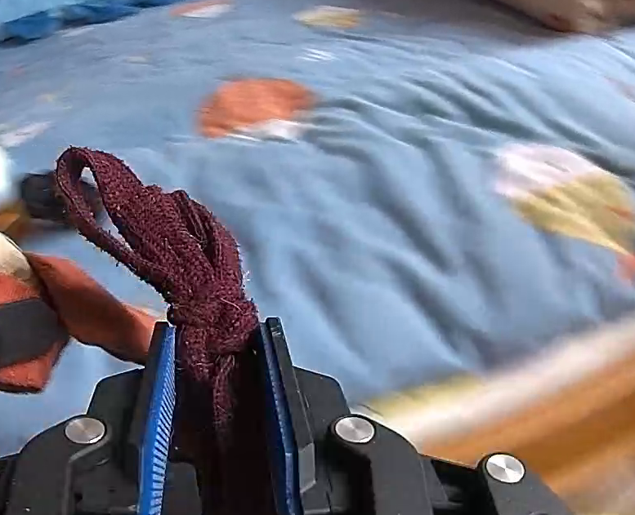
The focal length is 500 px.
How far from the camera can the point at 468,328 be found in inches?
11.69

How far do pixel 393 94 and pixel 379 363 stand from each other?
311mm

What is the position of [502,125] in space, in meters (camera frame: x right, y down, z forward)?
(0.177, -0.117, 0.437)

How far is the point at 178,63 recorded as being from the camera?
0.71 meters

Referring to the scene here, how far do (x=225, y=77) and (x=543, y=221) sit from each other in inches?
17.61

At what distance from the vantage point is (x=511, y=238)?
1.084 feet

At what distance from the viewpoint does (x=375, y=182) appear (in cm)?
38.8

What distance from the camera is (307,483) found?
0.07 meters

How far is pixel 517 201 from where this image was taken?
1.174 feet

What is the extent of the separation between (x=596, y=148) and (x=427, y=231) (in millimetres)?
197

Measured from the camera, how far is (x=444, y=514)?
73 mm

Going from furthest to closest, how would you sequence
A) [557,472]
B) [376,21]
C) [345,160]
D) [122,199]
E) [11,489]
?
1. [376,21]
2. [345,160]
3. [557,472]
4. [122,199]
5. [11,489]

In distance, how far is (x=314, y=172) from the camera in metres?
0.41

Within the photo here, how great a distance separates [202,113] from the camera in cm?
54.0

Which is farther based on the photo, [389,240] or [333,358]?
[389,240]

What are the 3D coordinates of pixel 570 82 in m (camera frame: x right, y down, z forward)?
(0.279, -0.174, 0.466)

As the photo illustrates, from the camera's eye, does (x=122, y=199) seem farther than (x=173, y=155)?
No

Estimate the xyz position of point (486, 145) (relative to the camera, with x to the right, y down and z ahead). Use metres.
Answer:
(0.152, -0.093, 0.418)

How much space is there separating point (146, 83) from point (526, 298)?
57.8 cm

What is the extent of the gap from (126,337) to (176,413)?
42mm

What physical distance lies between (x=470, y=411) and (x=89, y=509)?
26.5 cm

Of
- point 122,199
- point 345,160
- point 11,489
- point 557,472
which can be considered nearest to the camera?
point 11,489

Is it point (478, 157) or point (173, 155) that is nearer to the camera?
point (478, 157)
